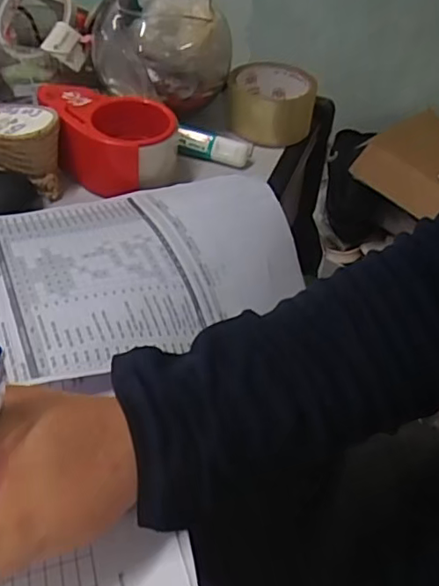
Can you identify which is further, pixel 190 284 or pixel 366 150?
pixel 366 150

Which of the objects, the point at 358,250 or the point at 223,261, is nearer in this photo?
the point at 223,261

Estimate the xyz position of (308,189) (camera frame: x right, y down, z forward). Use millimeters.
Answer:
(109, -127, 691)

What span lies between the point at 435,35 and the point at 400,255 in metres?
0.991

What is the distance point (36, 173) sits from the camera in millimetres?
496

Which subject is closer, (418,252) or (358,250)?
(418,252)

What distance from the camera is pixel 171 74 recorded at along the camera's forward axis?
0.546 m

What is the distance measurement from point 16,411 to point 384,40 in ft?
3.957

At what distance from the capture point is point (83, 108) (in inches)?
19.94

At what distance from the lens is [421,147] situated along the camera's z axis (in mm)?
1104

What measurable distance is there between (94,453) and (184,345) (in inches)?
5.11

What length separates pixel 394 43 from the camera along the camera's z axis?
1189mm

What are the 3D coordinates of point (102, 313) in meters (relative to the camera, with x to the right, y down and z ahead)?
(-0.071, 0.012, 0.347)

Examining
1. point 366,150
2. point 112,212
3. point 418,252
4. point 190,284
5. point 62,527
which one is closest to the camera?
point 62,527

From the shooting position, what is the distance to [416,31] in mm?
1115

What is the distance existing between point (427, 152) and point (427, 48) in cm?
22.9

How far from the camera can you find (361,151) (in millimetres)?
1098

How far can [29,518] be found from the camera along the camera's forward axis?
21.3 cm

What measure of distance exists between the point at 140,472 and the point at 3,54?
1.648ft

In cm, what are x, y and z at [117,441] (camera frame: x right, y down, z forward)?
(-4.2, 6.2, 23.9)

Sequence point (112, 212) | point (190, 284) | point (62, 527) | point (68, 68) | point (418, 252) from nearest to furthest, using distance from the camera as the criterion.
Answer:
1. point (62, 527)
2. point (418, 252)
3. point (190, 284)
4. point (112, 212)
5. point (68, 68)

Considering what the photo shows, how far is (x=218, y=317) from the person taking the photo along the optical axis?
384 mm

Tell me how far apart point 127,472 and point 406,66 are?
3.780 ft
